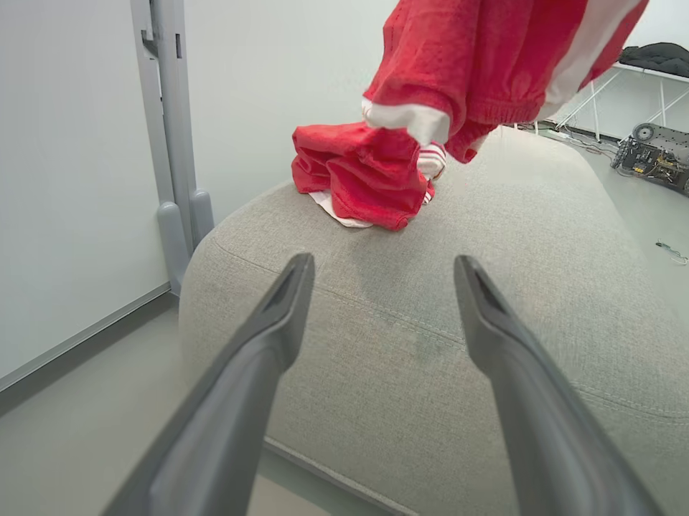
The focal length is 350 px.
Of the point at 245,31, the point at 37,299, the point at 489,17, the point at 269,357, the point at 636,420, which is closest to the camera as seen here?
the point at 269,357

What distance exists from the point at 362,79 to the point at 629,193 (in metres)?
1.633

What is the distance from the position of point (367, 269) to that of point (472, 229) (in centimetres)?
14.0

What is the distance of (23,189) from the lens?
42.8 centimetres

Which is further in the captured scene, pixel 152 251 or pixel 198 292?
pixel 152 251

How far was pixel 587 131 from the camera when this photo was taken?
2.844 meters

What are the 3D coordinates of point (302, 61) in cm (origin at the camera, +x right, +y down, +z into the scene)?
(-9.2, -43.5, 77.1)

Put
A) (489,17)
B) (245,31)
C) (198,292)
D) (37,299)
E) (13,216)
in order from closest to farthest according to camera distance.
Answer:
(489,17)
(198,292)
(13,216)
(37,299)
(245,31)

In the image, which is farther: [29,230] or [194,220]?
[194,220]

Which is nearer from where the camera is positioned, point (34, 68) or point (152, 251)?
point (34, 68)

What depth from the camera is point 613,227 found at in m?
0.470

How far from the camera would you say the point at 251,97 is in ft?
2.253

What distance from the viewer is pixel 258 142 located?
752 mm

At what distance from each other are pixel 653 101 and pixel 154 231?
344.7 centimetres

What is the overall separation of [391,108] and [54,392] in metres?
0.645

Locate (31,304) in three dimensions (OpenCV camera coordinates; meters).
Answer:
(-0.412, 0.062, 0.483)

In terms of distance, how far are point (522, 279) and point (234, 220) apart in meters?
0.310

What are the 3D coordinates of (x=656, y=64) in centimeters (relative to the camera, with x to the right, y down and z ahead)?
(226.6, -141.7, 226.7)

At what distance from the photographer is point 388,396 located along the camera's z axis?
30.1 centimetres

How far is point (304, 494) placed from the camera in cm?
47.2

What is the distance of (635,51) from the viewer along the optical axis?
2.336 m

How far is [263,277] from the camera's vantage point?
0.345 metres

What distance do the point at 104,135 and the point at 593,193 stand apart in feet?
2.545
